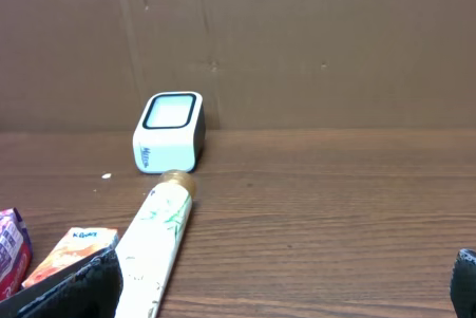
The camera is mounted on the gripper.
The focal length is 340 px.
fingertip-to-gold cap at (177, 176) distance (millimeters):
354
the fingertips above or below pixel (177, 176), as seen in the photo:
below
